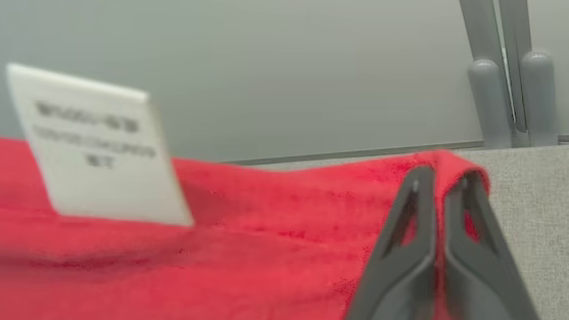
Where along the depth axis is pixel x=548, y=73, counting from the camera?
A: 270mm
B: 577mm
Answer: B
What depth would a depth sensor at the camera report for pixel x=321, y=45?
A: 1291mm
B: 331mm
C: 2547mm
D: 654mm
Answer: D
Would pixel x=178, y=47 be farther from the viewpoint than pixel x=467, y=64?
A: No
B: Yes
Answer: B
At what distance from the camera does pixel x=554, y=248 appear?
A: 446mm
B: 187mm
C: 690mm
D: 289mm
Answer: D
